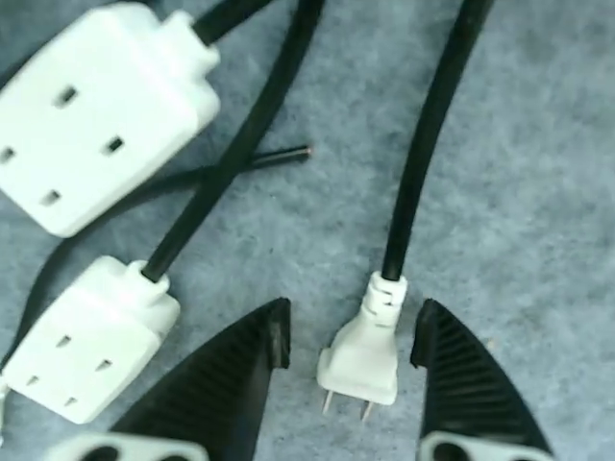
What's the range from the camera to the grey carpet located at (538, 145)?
10.5cm.
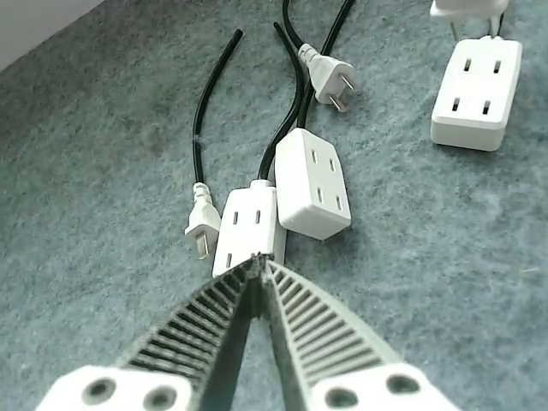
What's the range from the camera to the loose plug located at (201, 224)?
19.3cm.
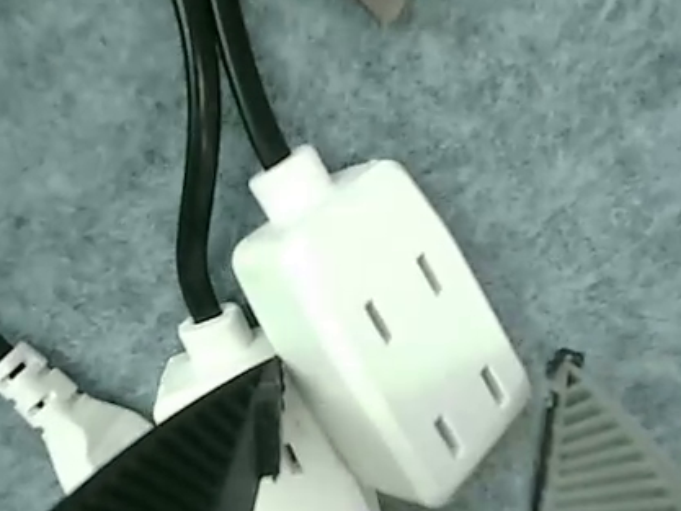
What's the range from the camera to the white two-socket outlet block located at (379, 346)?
10.5cm.
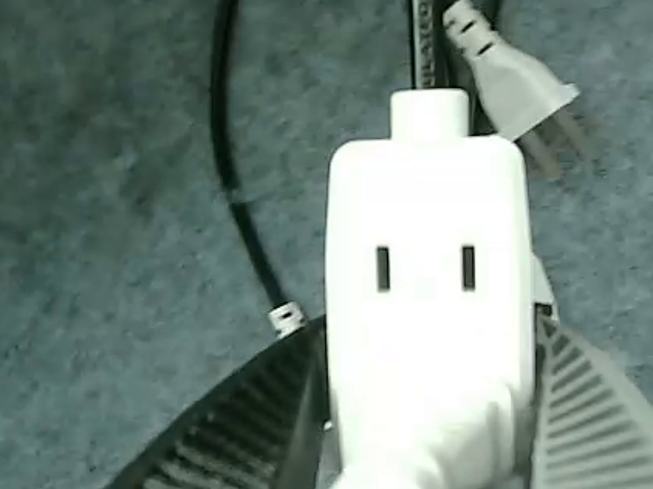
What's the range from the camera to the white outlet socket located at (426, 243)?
10.4cm.
